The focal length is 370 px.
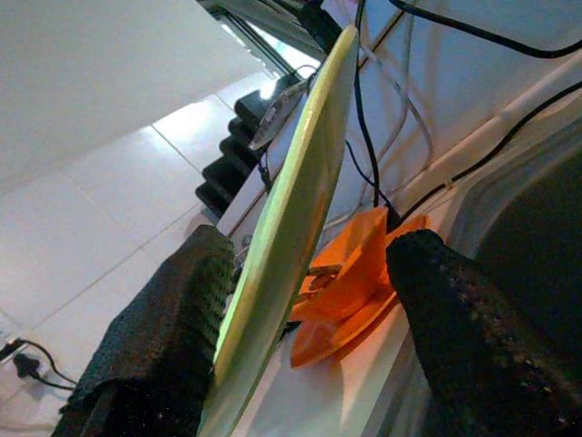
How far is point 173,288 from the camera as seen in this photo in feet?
0.223

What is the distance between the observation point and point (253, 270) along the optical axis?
0.248 feet

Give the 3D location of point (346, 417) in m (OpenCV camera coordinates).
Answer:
(0.042, 0.153, 0.274)

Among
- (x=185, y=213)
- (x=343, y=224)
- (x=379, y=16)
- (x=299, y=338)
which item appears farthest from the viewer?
(x=185, y=213)

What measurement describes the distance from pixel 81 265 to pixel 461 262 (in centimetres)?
89.7

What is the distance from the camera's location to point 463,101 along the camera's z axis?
43.1 centimetres

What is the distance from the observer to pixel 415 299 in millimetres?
86

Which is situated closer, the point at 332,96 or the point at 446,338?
the point at 446,338

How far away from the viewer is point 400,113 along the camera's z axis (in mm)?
472

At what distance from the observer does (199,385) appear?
6.3cm

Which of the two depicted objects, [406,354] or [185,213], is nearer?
[406,354]

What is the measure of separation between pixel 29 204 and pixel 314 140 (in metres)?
0.948

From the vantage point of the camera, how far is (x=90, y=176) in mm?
899

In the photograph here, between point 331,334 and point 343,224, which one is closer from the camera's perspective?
point 331,334

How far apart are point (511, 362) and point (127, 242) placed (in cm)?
91.8

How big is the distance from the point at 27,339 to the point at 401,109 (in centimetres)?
79.7

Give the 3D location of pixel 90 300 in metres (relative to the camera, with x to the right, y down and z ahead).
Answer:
(-0.436, 0.186, 0.790)

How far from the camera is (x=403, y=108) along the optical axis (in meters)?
0.466

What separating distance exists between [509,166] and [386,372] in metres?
0.252

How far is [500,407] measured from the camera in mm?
59

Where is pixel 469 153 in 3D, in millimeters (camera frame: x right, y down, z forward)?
(225, -78, 453)

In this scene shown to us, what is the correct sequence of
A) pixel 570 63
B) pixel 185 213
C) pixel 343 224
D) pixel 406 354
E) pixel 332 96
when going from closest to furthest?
pixel 332 96 → pixel 406 354 → pixel 570 63 → pixel 343 224 → pixel 185 213

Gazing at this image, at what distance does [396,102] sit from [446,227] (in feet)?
0.582
